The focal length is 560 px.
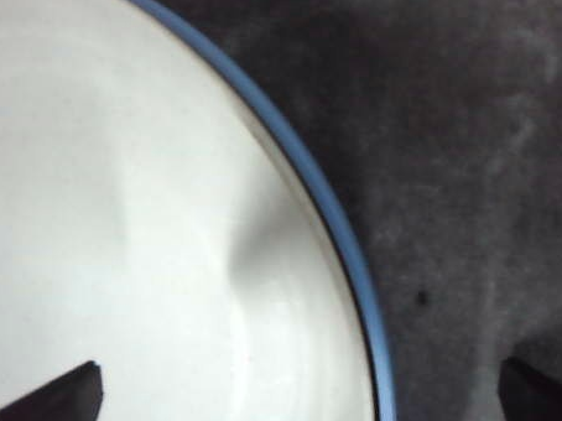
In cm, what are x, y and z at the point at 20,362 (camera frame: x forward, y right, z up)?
(19.0, -8.8, -5.1)

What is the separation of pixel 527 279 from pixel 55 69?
0.128 metres

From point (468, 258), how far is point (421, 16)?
54 millimetres

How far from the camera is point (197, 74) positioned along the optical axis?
0.414 ft

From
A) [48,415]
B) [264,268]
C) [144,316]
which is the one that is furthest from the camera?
[144,316]

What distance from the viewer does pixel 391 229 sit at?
13.4cm

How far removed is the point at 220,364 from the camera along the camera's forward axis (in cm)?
15.5

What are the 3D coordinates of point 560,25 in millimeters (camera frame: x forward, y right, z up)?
(109, 54, 36)

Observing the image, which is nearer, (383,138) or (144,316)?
(383,138)

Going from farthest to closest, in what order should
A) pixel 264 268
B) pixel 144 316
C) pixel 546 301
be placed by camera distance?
pixel 144 316 > pixel 264 268 > pixel 546 301

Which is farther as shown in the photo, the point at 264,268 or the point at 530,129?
the point at 264,268

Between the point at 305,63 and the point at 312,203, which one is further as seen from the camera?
the point at 305,63

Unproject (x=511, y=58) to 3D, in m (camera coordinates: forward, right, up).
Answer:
(0.114, 0.047, 0.031)

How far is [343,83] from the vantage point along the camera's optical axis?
0.133 metres

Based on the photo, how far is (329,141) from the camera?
0.137 metres

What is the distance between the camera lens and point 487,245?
4.88 inches

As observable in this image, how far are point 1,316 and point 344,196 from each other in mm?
127

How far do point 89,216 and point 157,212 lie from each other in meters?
0.025

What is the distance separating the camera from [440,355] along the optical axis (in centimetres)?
13.5

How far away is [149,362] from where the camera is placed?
0.168 m

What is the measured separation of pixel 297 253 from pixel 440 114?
0.045 m

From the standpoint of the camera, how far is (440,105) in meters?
0.123

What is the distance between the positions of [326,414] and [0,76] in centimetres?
12.7
